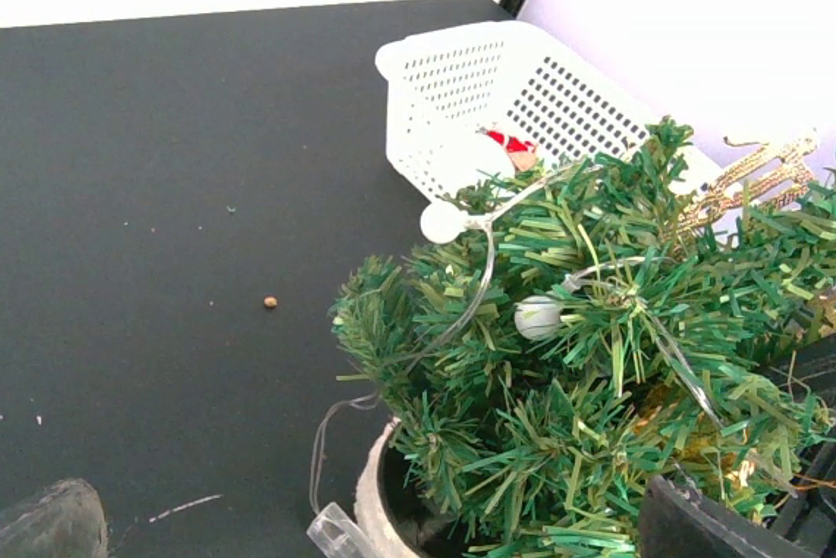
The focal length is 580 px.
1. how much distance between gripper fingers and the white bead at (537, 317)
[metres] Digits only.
0.12
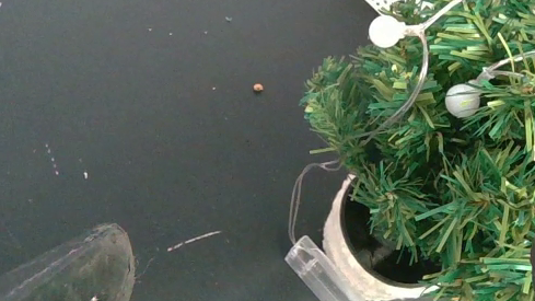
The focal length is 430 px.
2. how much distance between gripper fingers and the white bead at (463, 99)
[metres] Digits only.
0.12
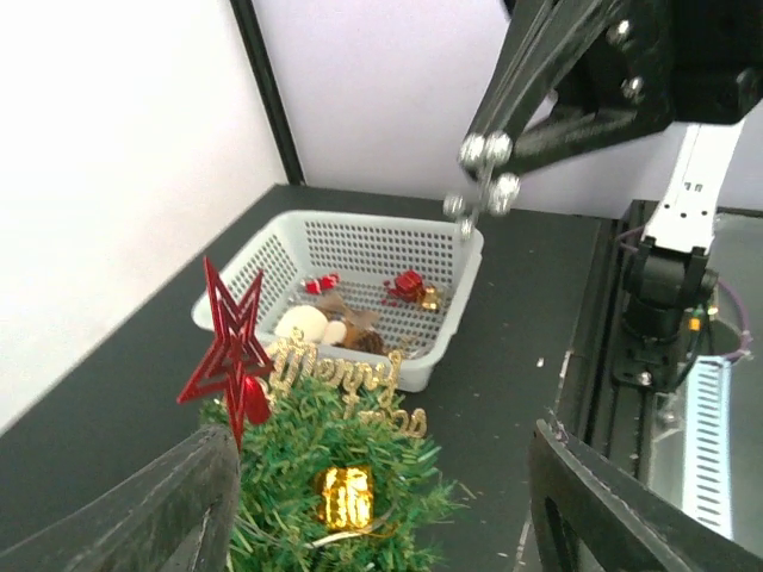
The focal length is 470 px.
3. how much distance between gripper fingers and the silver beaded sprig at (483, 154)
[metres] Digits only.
0.11
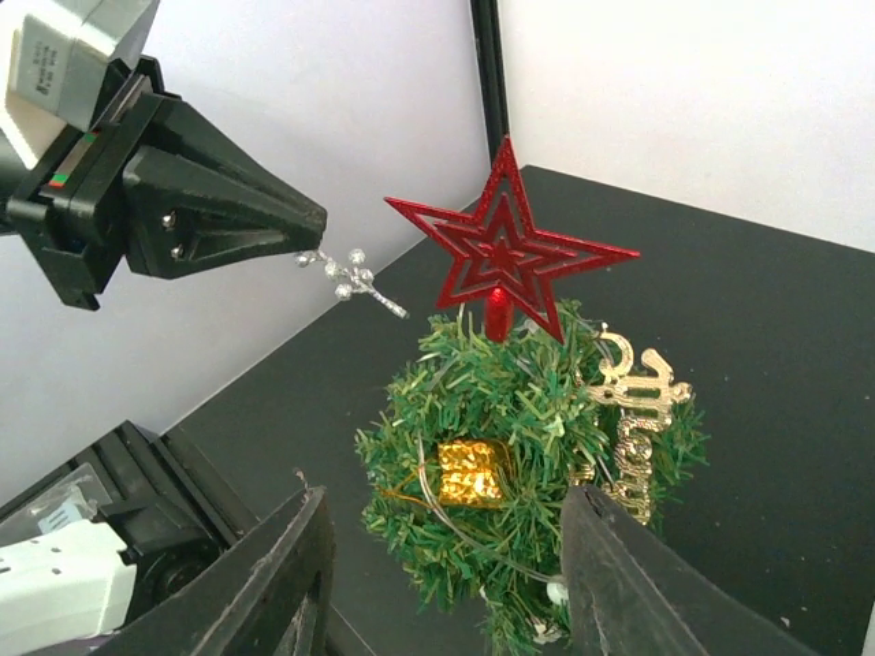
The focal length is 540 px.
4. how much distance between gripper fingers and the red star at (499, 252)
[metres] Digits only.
0.12
